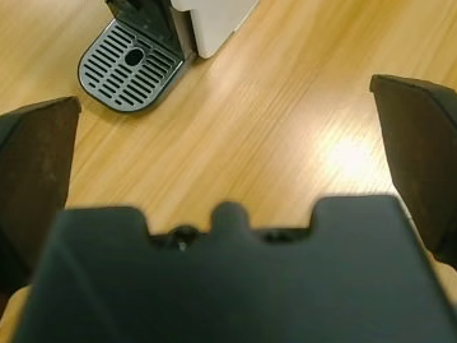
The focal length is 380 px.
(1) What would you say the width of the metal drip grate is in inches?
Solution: 3.2 inches
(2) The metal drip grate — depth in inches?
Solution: 13.9 inches
